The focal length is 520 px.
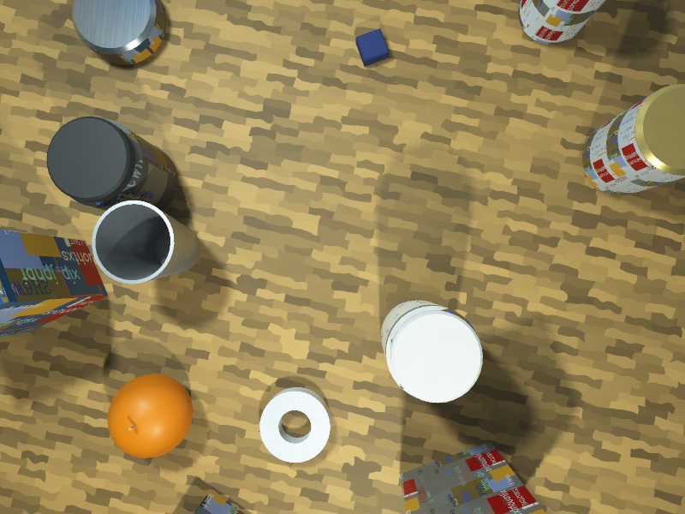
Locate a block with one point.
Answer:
(372,47)

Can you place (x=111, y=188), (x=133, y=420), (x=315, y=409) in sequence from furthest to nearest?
(x=315, y=409) > (x=133, y=420) > (x=111, y=188)

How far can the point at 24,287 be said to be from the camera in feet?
1.35

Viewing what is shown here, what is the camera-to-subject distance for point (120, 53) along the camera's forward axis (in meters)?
0.52

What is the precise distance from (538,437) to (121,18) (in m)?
0.58

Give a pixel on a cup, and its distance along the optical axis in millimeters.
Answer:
[142,243], 509 millimeters

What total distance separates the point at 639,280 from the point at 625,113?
16.9cm

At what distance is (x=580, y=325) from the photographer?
0.52 meters

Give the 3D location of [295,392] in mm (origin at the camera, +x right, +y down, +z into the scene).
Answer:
(-45, 132, 508)

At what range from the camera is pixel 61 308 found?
49.7cm

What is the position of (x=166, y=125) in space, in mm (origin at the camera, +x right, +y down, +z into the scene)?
(-183, -136, 543)

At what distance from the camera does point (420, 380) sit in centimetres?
37.4

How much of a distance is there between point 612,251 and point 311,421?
342mm

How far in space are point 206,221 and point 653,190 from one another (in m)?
0.45

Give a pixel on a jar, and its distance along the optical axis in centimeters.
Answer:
[431, 350], 37.4 centimeters

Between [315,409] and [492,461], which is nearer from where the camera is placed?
[492,461]

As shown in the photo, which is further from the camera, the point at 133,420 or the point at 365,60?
the point at 365,60

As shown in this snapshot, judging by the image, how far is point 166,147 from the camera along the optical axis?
21.35 inches

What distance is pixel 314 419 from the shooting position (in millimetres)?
506

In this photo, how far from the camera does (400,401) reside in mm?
523
